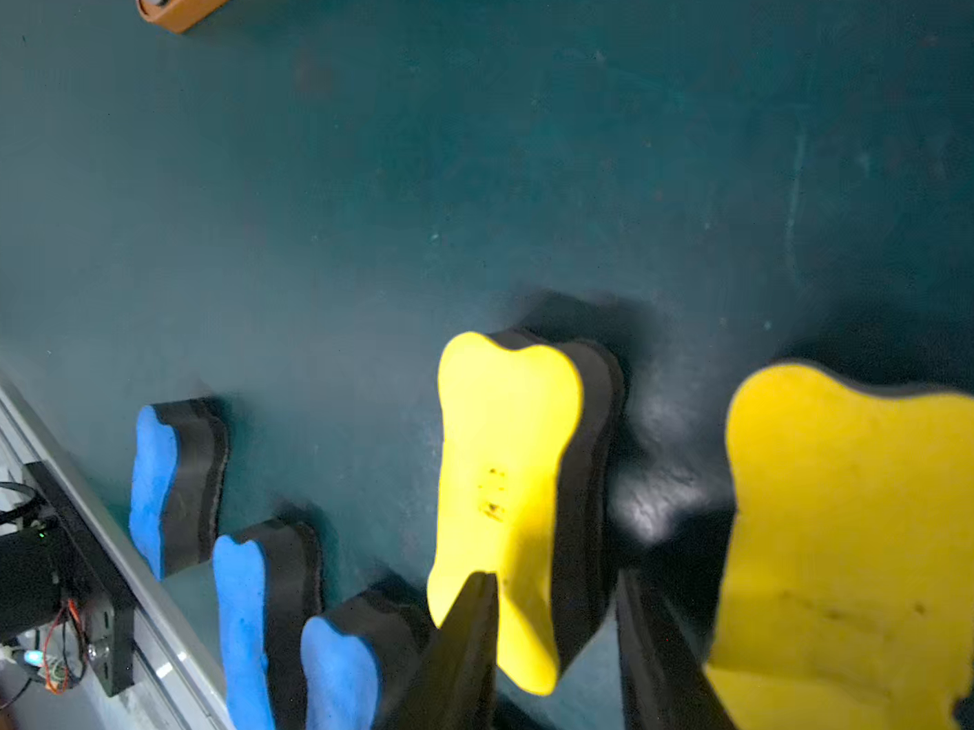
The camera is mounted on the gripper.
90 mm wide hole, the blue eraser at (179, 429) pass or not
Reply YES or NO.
YES.
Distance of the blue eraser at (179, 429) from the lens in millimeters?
191
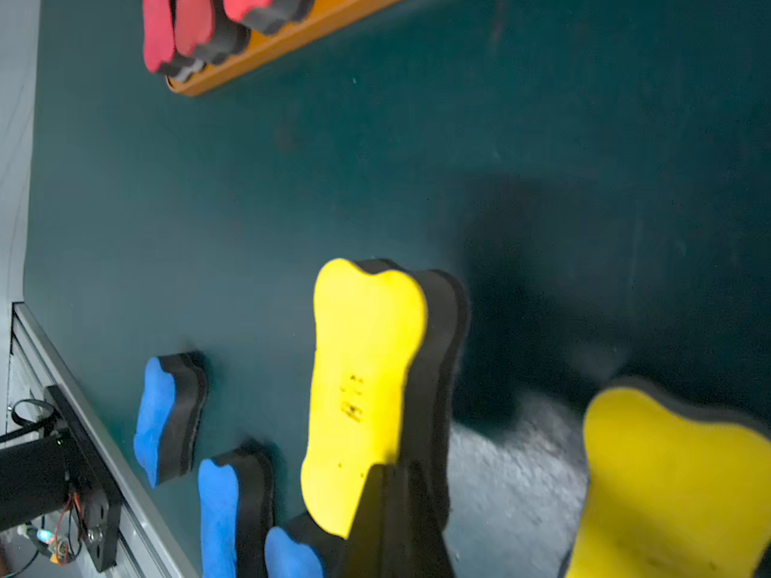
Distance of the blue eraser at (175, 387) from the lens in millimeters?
227
